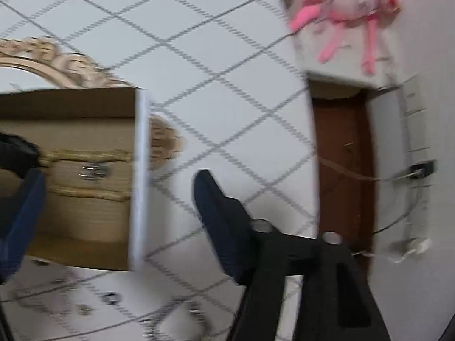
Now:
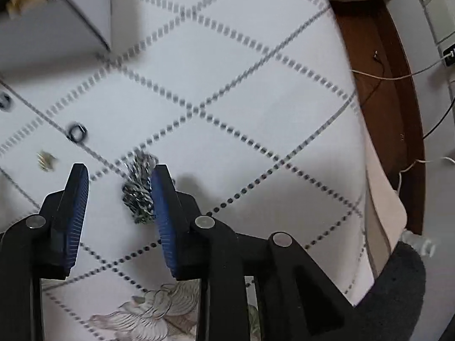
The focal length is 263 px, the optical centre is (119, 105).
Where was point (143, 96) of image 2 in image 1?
[164, 283]
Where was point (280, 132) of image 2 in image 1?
hidden
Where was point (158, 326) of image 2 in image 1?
out of view
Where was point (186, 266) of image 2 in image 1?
on the gripper
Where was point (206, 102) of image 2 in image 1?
[207, 289]
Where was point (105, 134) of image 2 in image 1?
[133, 302]
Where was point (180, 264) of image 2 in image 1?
on the gripper
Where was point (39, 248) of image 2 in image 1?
on the gripper
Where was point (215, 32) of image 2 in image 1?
hidden
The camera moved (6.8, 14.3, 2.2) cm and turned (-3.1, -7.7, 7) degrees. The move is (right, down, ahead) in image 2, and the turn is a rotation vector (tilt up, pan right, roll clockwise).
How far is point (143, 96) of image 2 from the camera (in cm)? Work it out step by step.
Match in image 1: (164, 283)
Lens distortion: too large to triangulate
Depth by eye ~ 16.4 cm
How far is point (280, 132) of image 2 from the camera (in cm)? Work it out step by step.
Match in image 1: hidden, so can't triangulate
Depth by eye ~ 13.2 cm
